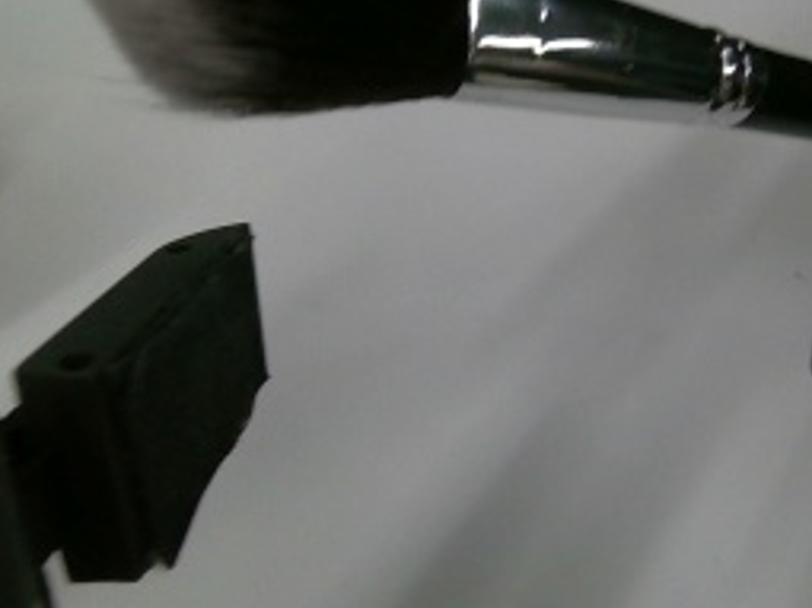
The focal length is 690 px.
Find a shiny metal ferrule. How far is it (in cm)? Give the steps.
Position in the image: (581, 52)
Opposite edges: (601, 111), (615, 1)
Apparent size = sqrt((615 - 601)**2 + (111 - 1)**2) = 111 px
Actual size ~ 1.3 cm
Depth = focal length * actual size / apparent size = 690 * 1.3 / 111 = 8.1 cm
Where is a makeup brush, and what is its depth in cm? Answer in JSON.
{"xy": [284, 7], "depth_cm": 5.7}
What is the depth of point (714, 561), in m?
0.164
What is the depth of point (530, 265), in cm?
20.6
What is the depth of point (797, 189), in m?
0.245
